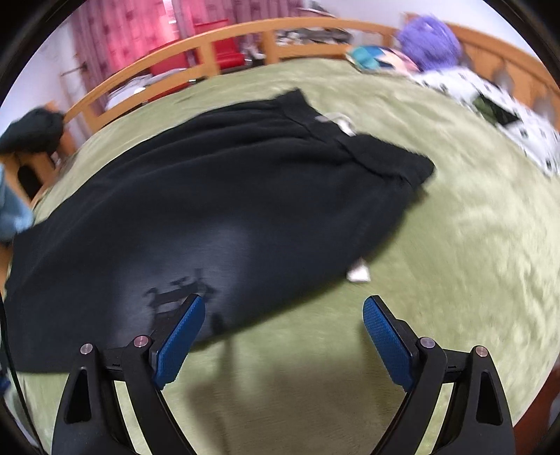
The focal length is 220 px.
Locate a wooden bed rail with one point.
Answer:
(209, 46)

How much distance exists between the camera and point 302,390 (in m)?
0.11

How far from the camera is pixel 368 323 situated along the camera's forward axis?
10.8cm

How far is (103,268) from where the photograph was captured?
0.18 m

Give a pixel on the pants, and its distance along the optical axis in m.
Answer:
(209, 209), 0.200 m

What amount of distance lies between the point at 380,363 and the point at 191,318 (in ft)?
0.39

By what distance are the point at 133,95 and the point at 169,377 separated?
111.9 centimetres

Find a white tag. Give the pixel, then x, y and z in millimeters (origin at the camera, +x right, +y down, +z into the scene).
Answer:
(358, 275), at (56, 27, 154)

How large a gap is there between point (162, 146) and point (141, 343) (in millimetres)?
339

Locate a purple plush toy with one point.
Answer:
(430, 42)

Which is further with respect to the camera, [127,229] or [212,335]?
[127,229]

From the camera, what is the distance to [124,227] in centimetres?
19.1

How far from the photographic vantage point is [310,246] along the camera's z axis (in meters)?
0.16

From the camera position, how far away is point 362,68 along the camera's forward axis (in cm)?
60.8

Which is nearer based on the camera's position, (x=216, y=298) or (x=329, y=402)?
(x=329, y=402)

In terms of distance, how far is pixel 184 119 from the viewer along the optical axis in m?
0.46

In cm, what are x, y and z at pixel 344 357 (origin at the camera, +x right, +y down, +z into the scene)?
(4.0, 7.9, 12.4)

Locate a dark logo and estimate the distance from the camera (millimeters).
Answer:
[174,294], 157 millimeters

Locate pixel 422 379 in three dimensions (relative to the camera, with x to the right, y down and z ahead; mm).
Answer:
(46, 46, 49)

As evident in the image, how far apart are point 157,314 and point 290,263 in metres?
0.12

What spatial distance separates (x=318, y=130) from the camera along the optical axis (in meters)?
0.26

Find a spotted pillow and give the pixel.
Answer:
(533, 135)

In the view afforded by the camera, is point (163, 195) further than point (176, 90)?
No
